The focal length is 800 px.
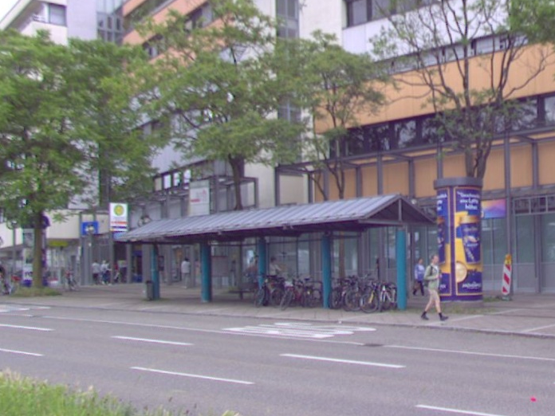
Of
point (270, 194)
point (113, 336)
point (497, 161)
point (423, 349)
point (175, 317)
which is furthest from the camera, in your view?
point (270, 194)

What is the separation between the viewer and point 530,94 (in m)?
32.6

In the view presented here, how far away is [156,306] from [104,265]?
23.3 metres

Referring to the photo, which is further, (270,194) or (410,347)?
(270,194)

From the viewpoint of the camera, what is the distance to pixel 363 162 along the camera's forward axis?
3954 centimetres

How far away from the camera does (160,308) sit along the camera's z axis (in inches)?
1263

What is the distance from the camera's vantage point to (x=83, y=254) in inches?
2550

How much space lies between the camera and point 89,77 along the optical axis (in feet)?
137

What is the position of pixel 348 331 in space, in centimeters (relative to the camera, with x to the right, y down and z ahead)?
(191, 322, 2146)

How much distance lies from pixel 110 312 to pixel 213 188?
1609 cm

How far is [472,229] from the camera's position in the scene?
24.5m

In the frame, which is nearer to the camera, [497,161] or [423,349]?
[423,349]

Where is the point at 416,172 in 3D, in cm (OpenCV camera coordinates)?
(649, -166, 3701)

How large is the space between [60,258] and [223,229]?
4275 cm

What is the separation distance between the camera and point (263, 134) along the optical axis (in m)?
30.5

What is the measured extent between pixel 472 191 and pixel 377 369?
42.3 feet

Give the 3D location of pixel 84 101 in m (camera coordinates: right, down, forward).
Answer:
(-8.76, -4.83, 40.99)

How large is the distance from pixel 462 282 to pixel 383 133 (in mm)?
20235

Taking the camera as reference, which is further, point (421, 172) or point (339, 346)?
point (421, 172)

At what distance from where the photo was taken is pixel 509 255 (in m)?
30.1

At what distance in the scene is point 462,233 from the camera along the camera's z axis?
2447 cm

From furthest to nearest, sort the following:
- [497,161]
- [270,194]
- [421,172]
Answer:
[270,194] → [421,172] → [497,161]

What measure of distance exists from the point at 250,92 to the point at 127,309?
32.5ft
